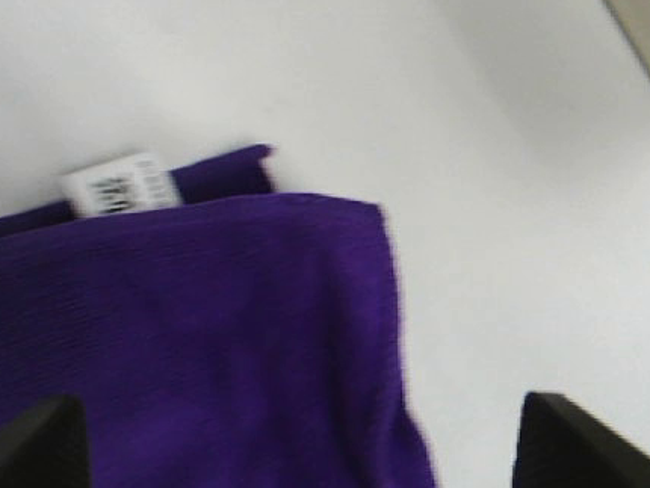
What's the distance from my viewpoint to point <176, 86>? Give it in millimeters. Leave out the unit.

220

Need depth of the white tag at <118, 188> from the camera. Give it in millimeters. Leave out the unit.

205

Checking: how far is point <67, 242> from my camera right now? Give it in millimeters. Leave out the unit.

193

What's the z-distance of point <342, 404> from the camera? Give it in millimeters. Leave out the unit.

226

Estimate the camera's range to point <366, 444>. Give it in millimeters. Leave out the unit.

225

Depth estimate for point <354, 375>, please. Give it in millimeters. Leave out the unit.

227

